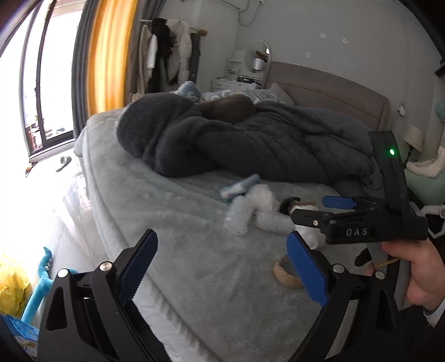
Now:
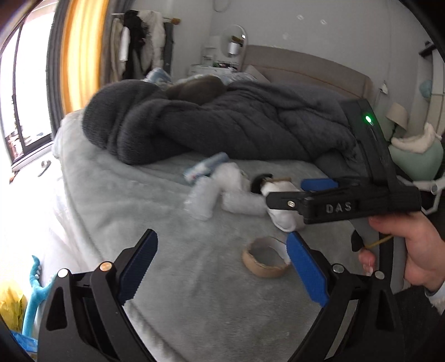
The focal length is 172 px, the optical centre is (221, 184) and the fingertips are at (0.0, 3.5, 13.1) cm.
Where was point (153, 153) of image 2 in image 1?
[188, 167]
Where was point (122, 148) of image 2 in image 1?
[159, 160]
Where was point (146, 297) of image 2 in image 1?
[185, 301]
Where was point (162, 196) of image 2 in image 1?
[200, 210]
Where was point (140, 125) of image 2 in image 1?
[179, 140]
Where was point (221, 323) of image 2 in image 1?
[253, 325]
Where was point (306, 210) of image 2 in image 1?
[329, 232]
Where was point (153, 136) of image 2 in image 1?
[189, 151]
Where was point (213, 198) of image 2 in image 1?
[248, 216]
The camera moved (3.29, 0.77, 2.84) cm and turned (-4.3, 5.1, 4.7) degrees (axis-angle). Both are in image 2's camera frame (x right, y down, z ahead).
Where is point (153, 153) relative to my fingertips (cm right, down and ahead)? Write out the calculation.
In image 1: (188, 167)
Lens distortion: too large to triangulate
Estimated depth ≈ 32.7 cm
Right of the camera ≈ -13.9 cm
Down from the camera ≈ -6.5 cm
Offset = (right, down, depth) - fingertips = (-13.9, -6.5, 32.7) - (0.0, 3.5, 13.1) = (-13.9, -10.0, 19.6) cm
Would the fingertips close on that exact spot? no
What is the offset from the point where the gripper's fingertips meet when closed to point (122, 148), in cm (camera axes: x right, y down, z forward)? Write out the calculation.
In image 1: (159, 160)
Lens distortion: too large to triangulate
Estimated depth ≈ 28.5 cm
Right of the camera ≈ -19.1 cm
Down from the camera ≈ -7.0 cm
Offset = (right, down, depth) - fingertips = (-19.1, -7.0, 28.5) - (0.0, 3.5, 13.1) = (-19.1, -10.5, 15.4) cm
Would the fingertips close on that exact spot? no
